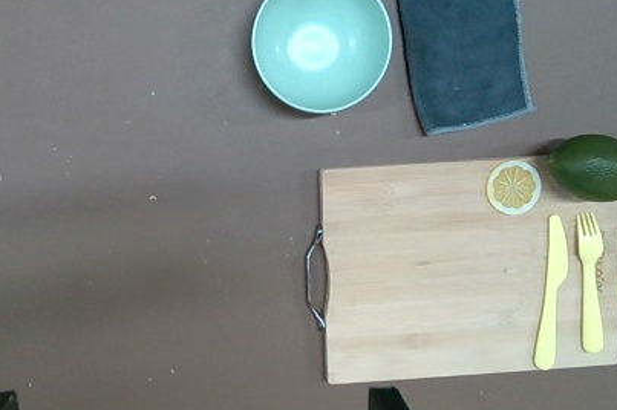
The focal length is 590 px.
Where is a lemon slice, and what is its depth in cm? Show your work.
Location: (515, 179)
Edge pixels: (487, 188), (541, 188)
Span in pixels = 541 − 487 = 54 px
Actual span ≈ 5.8 cm
Depth = focal length × actual span / span in pixels = 590 × 5.8 / 54 = 63.4 cm
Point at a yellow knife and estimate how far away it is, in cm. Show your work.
Location: (545, 348)
Edge pixels: (544, 369), (560, 220)
Span in pixels = √((560 − 544)² + (369 − 220)²) = 150 px
Actual span ≈ 16.7 cm
Depth = focal length × actual span / span in pixels = 590 × 16.7 / 150 = 65.7 cm
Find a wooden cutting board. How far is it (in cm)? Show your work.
Location: (437, 273)
Edge pixels: (467, 161), (480, 373)
Span in pixels = √((480 − 467)² + (373 − 161)²) = 212 px
Actual span ≈ 23.7 cm
Depth = focal length × actual span / span in pixels = 590 × 23.7 / 212 = 66.0 cm
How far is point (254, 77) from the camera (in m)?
0.61
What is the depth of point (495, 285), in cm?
64.0
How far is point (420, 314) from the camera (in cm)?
64.1
